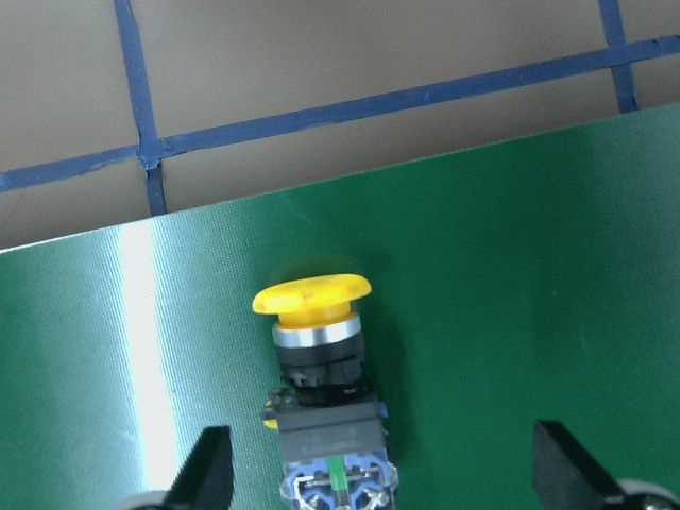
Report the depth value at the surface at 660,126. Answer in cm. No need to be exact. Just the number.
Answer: 18
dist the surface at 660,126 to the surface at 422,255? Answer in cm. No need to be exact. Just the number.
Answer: 10
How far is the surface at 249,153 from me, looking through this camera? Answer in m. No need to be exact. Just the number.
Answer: 0.25
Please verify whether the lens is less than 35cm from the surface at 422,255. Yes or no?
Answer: Yes
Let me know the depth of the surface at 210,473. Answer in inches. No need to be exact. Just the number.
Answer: 5
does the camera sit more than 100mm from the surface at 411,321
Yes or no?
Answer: Yes
